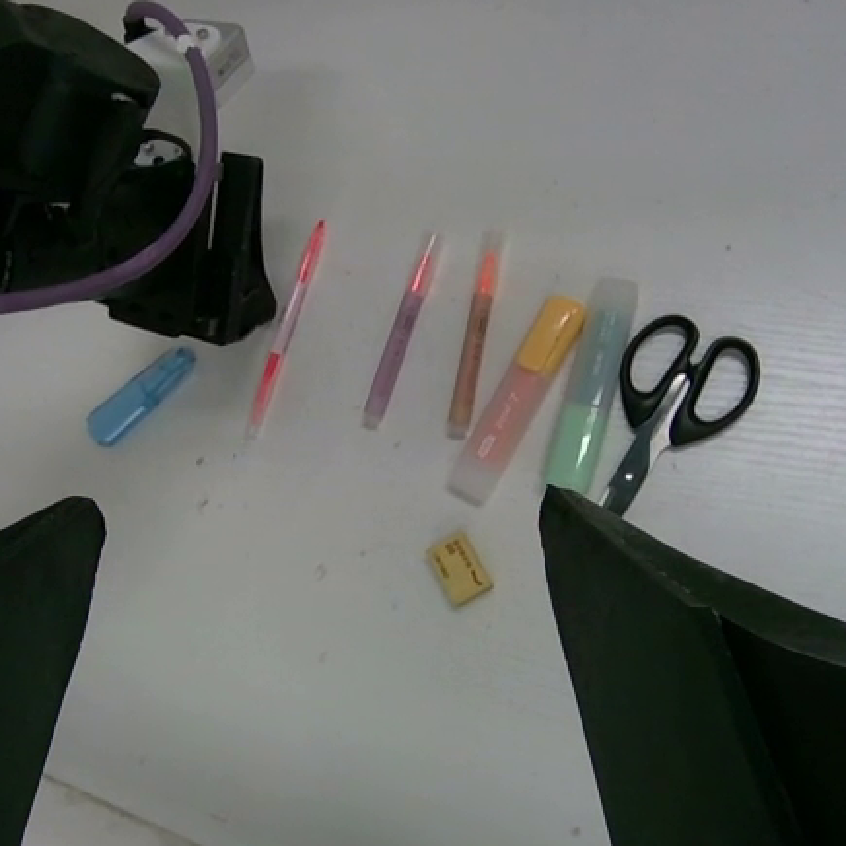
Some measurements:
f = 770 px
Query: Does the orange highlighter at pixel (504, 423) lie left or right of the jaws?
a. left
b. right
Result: b
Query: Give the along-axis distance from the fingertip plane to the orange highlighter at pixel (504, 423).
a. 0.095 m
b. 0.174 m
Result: b
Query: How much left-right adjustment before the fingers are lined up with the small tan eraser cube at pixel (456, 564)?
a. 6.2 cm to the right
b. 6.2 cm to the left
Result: a
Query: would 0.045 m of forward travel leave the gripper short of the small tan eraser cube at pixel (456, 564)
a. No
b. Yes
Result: b
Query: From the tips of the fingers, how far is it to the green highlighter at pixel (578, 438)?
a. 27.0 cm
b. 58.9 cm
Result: a
